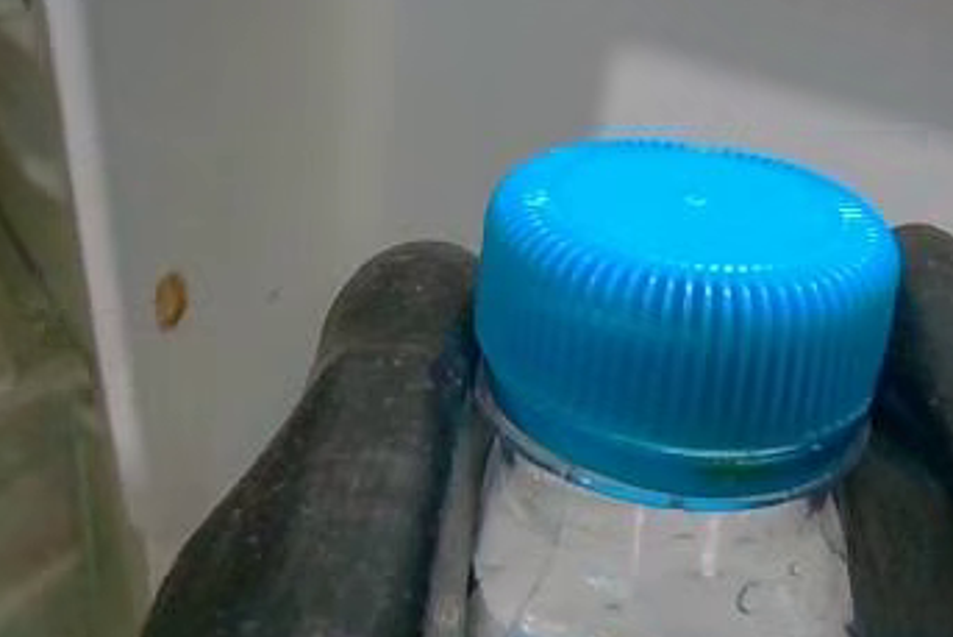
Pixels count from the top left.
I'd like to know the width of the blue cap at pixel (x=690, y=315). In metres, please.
0.028 m
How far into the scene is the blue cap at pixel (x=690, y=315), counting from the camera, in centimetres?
6.8 cm
